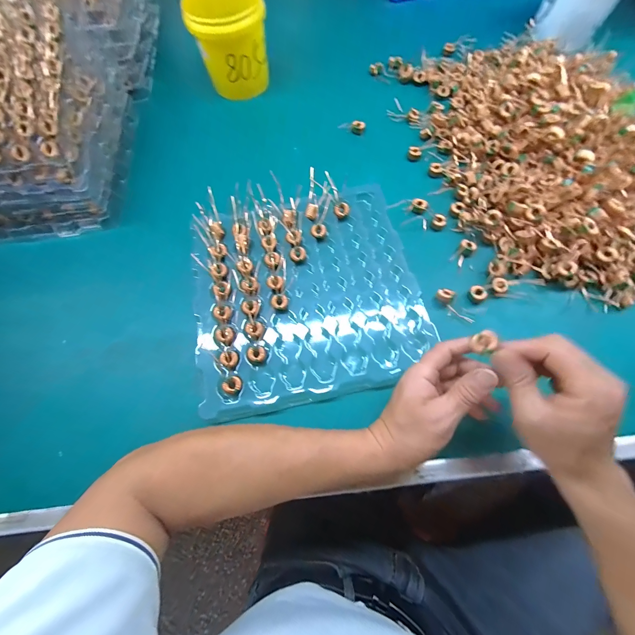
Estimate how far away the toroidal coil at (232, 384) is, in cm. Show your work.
Endpoints: (231, 375), (231, 396)
Physical span ≈ 2.5 cm
Span in the image = 396 − 375 = 21 px
Focal length ≈ 280 px
Depth = focal length × physical span / span in the image = 280 × 2.5 / 21 = 33.3 cm
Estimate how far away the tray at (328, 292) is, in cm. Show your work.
Endpoints: (197, 331), (438, 332)
Physical span ≈ 31.5 cm
Span in the image = √((438 − 197)² + (332 − 331)²) = 241 px
Depth = focal length × physical span / span in the image = 280 × 31.5 / 241 = 36.6 cm
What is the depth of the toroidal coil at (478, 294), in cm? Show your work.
Endpoints: (467, 294), (488, 294)
Physical span ≈ 2.7 cm
Span in the image = 488 − 467 = 21 px
Depth = focal length × physical span / span in the image = 280 × 2.7 / 21 = 36.0 cm
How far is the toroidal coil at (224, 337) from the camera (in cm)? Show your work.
Endpoints: (213, 335), (235, 335)
Physical span ≈ 2.7 cm
Span in the image = 235 − 213 = 22 px
Depth = focal length × physical span / span in the image = 280 × 2.7 / 22 = 34.4 cm
